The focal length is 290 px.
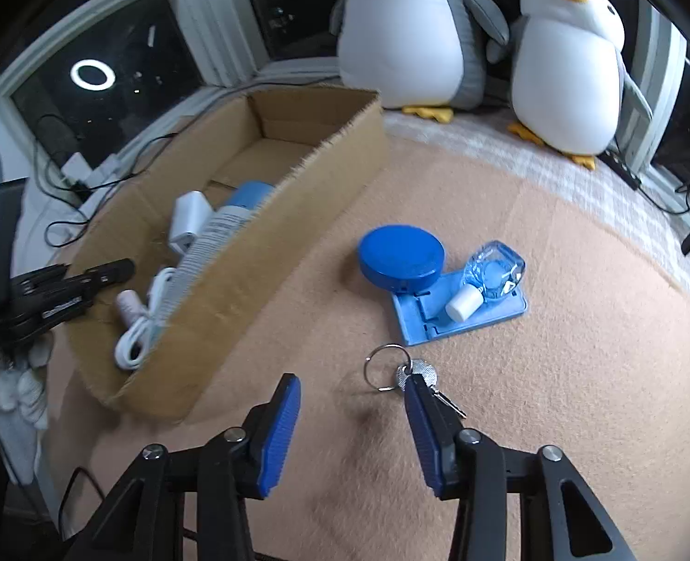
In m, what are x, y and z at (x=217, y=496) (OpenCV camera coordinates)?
(-0.031, 0.050, 0.048)

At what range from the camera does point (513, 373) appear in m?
0.126

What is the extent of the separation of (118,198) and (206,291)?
17.0cm

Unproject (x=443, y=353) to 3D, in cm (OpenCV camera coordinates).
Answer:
(5.2, 3.8, 14.0)

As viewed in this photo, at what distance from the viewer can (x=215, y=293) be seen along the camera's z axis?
12.4cm

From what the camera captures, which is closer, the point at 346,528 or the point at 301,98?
the point at 346,528

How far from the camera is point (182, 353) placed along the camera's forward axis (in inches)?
4.66

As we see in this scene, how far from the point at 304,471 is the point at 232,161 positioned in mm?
283

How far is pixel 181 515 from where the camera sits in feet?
0.166

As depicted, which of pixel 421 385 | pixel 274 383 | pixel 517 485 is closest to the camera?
pixel 517 485

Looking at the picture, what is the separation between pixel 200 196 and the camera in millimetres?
196

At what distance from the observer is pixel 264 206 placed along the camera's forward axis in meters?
0.127

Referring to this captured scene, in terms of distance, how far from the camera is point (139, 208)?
0.672 ft

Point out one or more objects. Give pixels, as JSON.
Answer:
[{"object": "keys", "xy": [425, 368]}]

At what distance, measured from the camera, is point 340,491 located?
0.365ft

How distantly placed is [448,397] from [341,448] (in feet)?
0.195

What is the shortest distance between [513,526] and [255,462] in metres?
0.132

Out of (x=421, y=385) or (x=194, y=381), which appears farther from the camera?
(x=194, y=381)
